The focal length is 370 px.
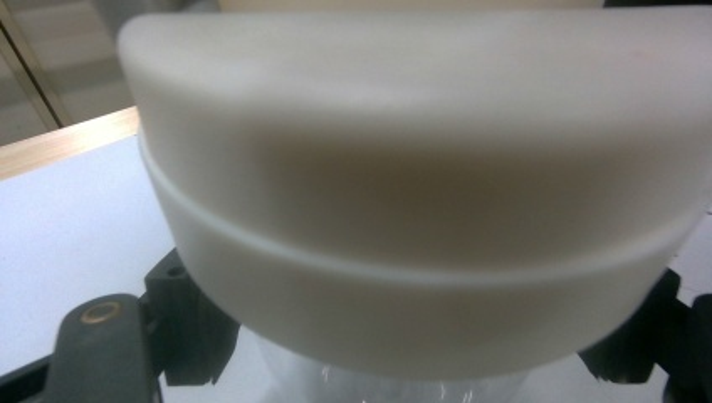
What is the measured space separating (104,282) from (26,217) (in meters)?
0.075

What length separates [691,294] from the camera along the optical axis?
14.9cm

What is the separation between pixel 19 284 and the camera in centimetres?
15.3

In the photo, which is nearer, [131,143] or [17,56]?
[131,143]

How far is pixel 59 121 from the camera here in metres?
1.123

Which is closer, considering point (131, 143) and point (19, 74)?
point (131, 143)

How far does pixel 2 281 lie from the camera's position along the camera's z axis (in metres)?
0.155

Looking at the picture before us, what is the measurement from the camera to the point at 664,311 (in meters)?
0.072

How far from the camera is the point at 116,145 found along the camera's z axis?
0.242m

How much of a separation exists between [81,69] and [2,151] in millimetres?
1082

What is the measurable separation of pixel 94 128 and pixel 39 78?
1.057 meters

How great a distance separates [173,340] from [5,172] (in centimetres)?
28.7

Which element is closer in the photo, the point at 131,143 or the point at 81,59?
the point at 131,143

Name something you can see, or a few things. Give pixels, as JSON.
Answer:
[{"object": "white-lidded clear container", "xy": [420, 202]}]

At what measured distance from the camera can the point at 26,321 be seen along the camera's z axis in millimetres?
140

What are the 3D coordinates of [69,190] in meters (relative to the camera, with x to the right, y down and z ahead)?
(-0.162, -0.006, 0.204)

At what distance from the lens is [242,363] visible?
0.391 feet

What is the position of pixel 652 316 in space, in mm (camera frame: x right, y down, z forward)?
(60, 23, 73)
